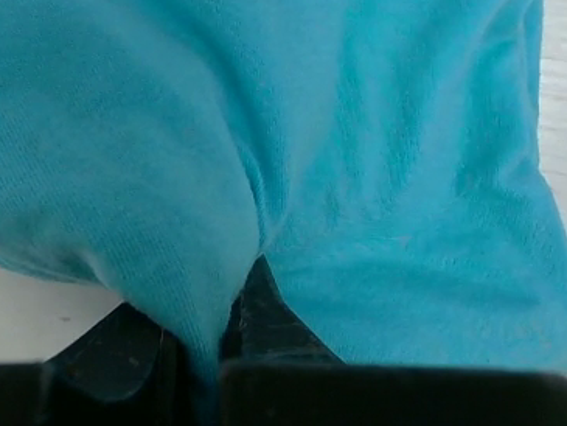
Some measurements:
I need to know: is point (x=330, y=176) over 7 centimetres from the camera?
yes
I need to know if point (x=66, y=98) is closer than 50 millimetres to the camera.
no
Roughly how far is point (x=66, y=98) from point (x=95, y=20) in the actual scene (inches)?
0.7 inches or so.
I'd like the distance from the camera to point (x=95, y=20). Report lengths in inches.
4.4 inches from the camera.
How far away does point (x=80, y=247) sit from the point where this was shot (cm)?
That's 10.0 centimetres.
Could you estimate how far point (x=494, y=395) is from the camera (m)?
0.035 metres, roughly.
